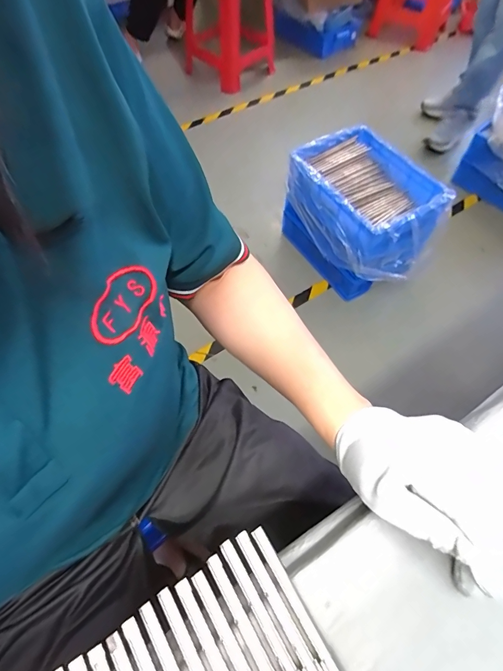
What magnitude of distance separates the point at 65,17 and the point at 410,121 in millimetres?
1900

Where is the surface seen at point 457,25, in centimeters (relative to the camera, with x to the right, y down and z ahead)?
(102.1, -152.9, 190.2)

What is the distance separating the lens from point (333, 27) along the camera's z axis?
1.735 metres

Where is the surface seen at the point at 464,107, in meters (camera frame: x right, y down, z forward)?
(0.852, -0.910, 1.530)

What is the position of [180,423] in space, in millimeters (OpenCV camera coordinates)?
(-79, 98, 417)

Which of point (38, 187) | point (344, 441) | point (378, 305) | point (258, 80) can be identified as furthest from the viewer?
point (258, 80)

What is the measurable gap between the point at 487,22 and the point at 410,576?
5.671ft

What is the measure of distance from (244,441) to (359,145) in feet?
3.633

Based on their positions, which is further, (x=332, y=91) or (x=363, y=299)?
(x=332, y=91)

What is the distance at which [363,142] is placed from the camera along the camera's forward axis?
118.4 cm

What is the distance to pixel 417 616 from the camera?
0.720 ft

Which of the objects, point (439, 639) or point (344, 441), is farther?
point (344, 441)

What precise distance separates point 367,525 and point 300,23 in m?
2.237

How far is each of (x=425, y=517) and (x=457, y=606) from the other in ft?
0.196

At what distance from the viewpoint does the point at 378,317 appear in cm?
155.4

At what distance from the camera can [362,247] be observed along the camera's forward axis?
105.4cm

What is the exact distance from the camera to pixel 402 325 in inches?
58.08

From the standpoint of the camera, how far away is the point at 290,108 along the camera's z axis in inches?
73.01

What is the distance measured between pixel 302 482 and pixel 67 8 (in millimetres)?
404

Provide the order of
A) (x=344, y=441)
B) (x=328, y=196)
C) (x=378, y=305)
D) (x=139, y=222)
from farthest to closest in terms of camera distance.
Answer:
(x=378, y=305), (x=328, y=196), (x=344, y=441), (x=139, y=222)

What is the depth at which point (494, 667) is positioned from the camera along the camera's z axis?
0.679 ft

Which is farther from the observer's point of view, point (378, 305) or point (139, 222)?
point (378, 305)

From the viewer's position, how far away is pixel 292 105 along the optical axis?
1.855 metres
